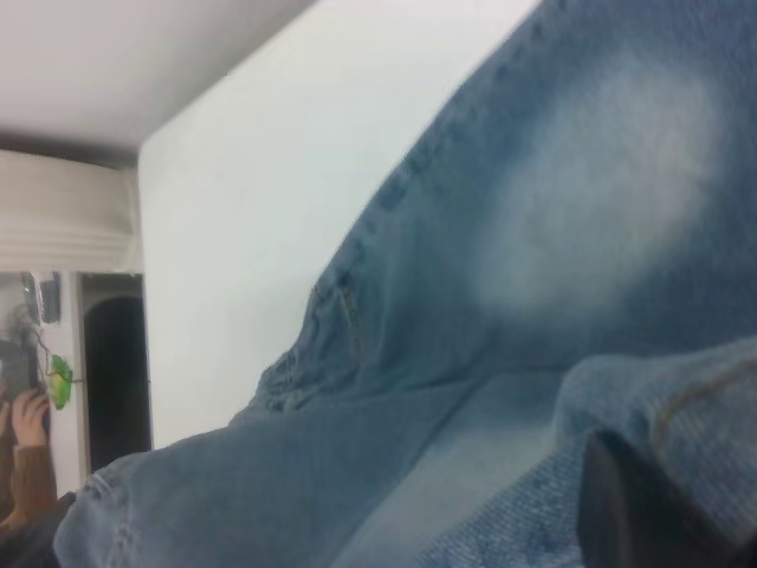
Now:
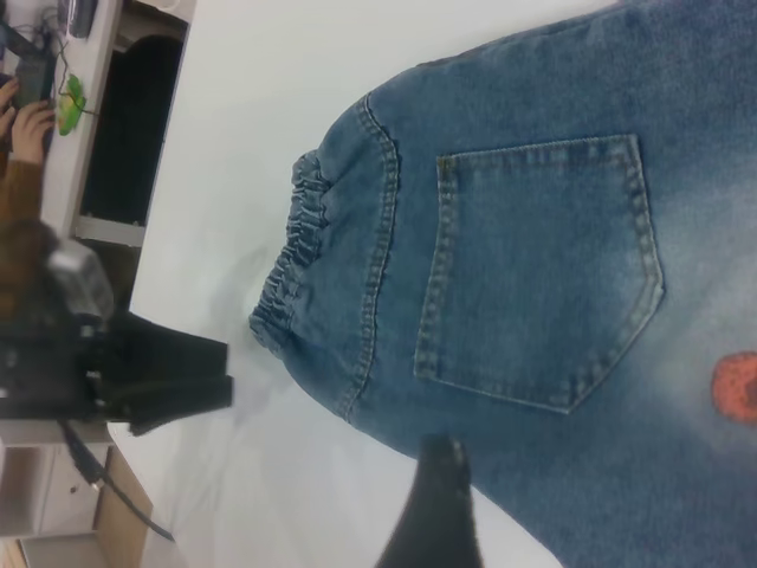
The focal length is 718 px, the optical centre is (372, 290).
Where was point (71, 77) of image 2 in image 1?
[54, 357]
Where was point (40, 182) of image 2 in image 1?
[50, 460]
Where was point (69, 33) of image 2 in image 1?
[42, 322]
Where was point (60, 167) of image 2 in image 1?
[64, 439]
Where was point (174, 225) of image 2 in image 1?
[176, 428]
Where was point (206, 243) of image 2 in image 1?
[206, 429]
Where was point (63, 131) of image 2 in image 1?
[59, 406]
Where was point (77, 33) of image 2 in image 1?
[49, 320]
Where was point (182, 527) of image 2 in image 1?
out of view
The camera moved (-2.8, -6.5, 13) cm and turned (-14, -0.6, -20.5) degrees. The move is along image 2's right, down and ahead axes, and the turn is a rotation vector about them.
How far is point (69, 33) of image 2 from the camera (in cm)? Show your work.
Same point in image 1: (42, 322)
Lens distortion: small
Without the rotation = (42, 322) rotated by (14, 0.6, 20.5) degrees = (80, 27)
Parallax in x = 80 - 69 = 11 px
Pixels from centre = 80 - 372 = -292 px
Depth = (focal length * move right - pixels from centre * move ahead) / parallax = (718 * (-2.8) - (-292) * 13) / 11 = (-2010.4 - (-3796)) / 11 = 1785.6 / 11 = 162.3 cm
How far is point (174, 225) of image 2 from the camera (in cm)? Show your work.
Same point in image 1: (176, 428)
Lens distortion: small
Without the rotation = (176, 428) rotated by (14, 0.6, 20.5) degrees = (180, 179)
Parallax in y = 179 - 225 = -46 px
Pixels from centre = 179 - 290 = -111 px
Depth = (focal length * move down - pixels from centre * move ahead) / parallax = (718 * (-6.5) - (-111) * 13) / (-46) = (-4667 - (-1443)) / (-46) = -3224 / (-46) = 70.1 cm
